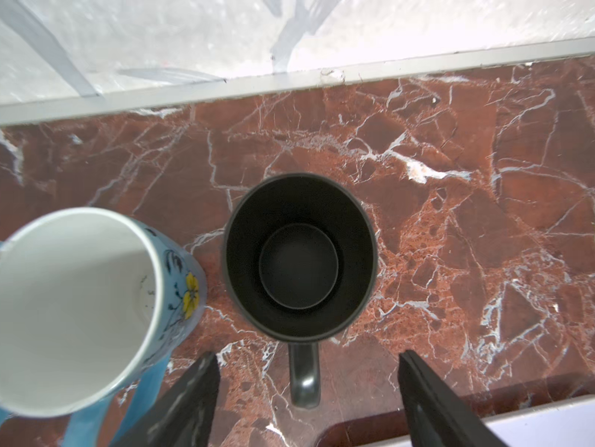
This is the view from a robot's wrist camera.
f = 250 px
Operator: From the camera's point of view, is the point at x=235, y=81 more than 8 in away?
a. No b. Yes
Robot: b
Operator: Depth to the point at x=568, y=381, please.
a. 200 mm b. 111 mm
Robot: a
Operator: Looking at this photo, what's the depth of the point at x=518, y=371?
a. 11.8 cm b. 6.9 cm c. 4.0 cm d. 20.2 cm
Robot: d
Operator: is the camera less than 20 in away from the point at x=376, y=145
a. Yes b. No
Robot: a
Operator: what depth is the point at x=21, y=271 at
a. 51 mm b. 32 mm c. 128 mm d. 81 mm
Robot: c
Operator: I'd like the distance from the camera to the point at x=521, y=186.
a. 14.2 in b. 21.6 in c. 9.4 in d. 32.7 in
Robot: c
